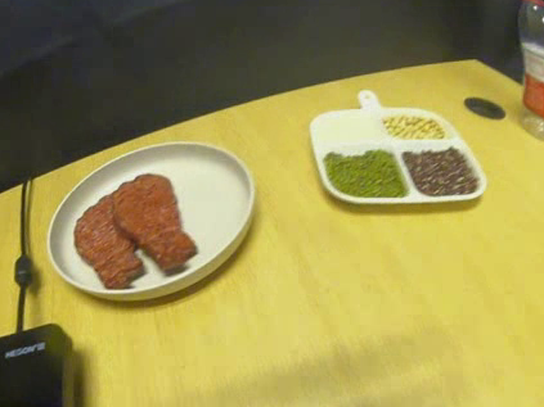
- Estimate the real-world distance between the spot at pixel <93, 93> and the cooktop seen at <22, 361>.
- 381 mm.
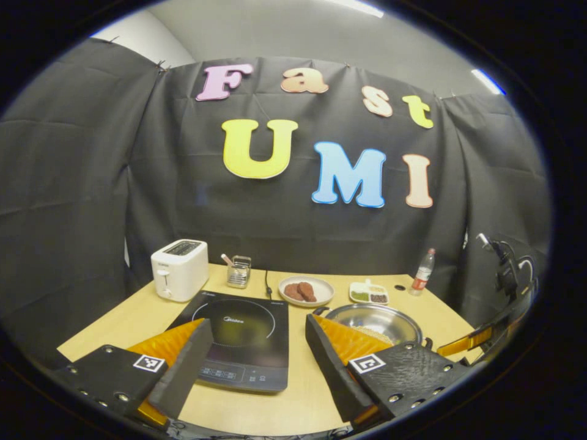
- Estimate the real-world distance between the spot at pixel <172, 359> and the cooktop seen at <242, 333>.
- 385 mm.
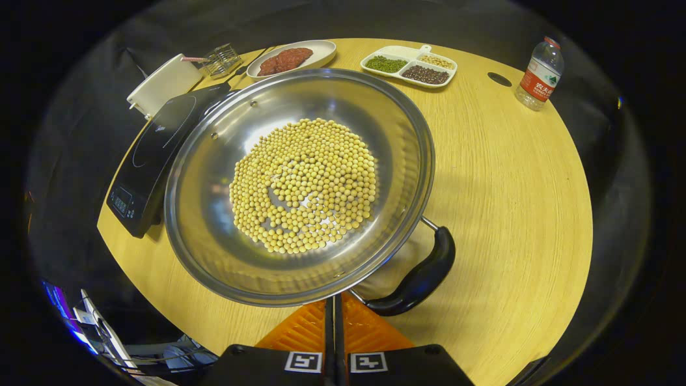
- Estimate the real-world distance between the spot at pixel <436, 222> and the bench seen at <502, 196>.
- 99 mm.
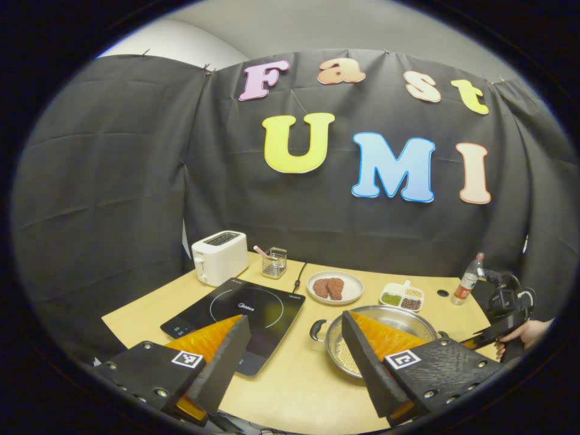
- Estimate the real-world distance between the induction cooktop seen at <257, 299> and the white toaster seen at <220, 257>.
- 231 mm.
